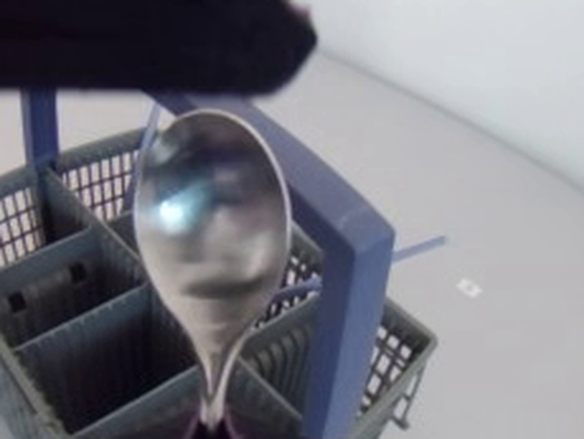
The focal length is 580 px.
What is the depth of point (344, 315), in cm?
16.2
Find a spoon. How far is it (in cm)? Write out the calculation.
Location: (209, 196)
Endpoints: (153, 288), (288, 239)
Span in the image = √((288 - 153)² + (288 - 239)²) = 144 px
Physical span ≈ 2.3 cm
Depth = focal length × physical span / span in the image = 580 × 2.3 / 144 = 9.3 cm
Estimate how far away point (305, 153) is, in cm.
15.7
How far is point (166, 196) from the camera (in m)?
0.090
